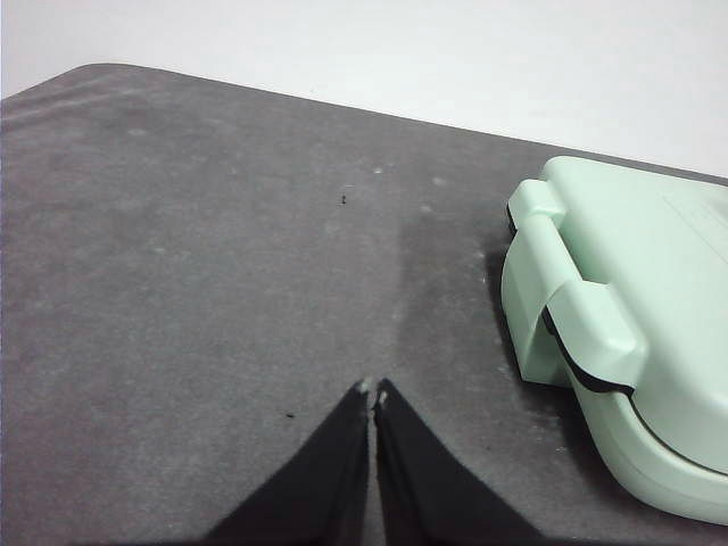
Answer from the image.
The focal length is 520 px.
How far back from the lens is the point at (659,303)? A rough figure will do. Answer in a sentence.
Looking through the camera, the point at (659,303) is about 23 centimeters away.
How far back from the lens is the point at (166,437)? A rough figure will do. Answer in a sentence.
Looking through the camera, the point at (166,437) is about 24 centimeters away.
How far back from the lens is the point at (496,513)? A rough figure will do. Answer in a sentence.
Looking through the camera, the point at (496,513) is about 7 centimeters away.
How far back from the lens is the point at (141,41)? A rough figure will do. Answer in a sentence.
Looking through the camera, the point at (141,41) is about 66 centimeters away.
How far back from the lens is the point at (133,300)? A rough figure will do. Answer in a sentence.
Looking through the camera, the point at (133,300) is about 31 centimeters away.
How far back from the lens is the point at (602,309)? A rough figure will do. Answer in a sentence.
Looking through the camera, the point at (602,309) is about 23 centimeters away.
